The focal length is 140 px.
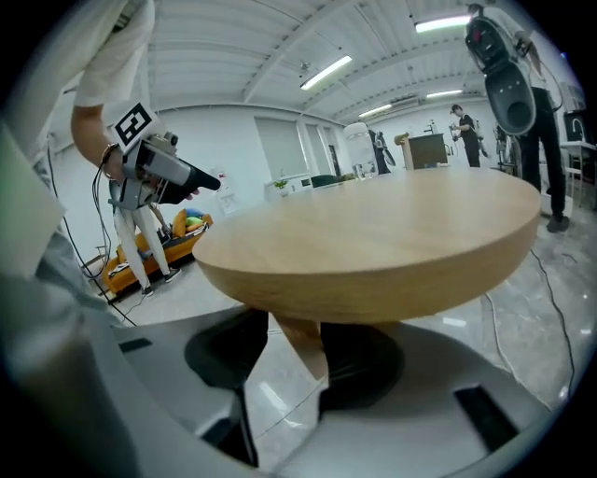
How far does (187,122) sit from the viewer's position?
5.796ft

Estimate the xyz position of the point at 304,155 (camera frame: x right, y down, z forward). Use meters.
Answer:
(0.227, -2.335, 3.820)

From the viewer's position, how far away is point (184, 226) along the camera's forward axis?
1588mm

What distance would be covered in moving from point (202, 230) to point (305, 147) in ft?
11.985

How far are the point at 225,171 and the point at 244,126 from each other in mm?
1186

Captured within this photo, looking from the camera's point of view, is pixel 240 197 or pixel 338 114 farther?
pixel 338 114

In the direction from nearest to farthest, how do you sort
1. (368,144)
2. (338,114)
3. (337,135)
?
(368,144) → (338,114) → (337,135)

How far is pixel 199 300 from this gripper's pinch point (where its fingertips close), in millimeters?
1032

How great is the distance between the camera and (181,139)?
1.776 m

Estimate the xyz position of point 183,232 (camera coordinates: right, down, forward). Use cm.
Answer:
(-150.7, -2.1, 156.5)

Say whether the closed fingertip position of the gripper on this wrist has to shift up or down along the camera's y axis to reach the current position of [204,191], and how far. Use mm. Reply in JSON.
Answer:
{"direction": "up", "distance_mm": 810}

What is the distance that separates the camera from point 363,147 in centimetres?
29.7

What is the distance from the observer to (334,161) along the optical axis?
4.777 m

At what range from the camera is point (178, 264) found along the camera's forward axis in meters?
1.617

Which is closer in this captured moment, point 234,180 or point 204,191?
point 204,191

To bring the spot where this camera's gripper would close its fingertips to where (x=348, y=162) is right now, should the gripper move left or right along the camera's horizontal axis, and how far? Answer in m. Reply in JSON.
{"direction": "right", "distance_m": 2.081}

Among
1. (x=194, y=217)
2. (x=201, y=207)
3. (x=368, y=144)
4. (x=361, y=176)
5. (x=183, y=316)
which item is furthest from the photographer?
(x=201, y=207)

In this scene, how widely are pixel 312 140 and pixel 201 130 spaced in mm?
3334

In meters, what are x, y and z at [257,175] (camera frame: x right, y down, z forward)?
(-0.834, -1.255, 2.822)

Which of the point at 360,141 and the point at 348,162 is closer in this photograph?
the point at 360,141

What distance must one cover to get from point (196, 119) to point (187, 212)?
189.8 centimetres

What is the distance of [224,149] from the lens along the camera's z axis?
7.591 feet

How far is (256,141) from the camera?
8.944ft

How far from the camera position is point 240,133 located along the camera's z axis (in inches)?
97.51

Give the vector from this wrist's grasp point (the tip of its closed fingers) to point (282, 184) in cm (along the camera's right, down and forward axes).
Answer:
(-7.3, -32.6, 63.0)

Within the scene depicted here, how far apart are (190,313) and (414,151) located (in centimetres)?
236.0

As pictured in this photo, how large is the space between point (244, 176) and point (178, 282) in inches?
88.43
